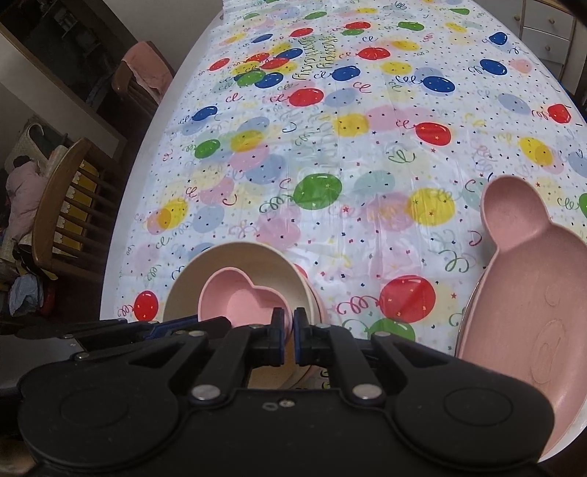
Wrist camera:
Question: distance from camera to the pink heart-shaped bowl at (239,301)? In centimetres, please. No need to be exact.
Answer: 18 centimetres or so.

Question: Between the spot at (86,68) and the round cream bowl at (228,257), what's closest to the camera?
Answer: The round cream bowl at (228,257), it seems.

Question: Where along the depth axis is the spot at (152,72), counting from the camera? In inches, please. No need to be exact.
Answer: Depth: 34 inches.

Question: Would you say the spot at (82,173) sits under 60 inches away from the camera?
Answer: yes

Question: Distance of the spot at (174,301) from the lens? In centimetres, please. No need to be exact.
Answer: Depth: 17 centimetres.

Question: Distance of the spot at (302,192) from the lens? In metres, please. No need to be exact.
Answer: Maybe 0.28 metres.

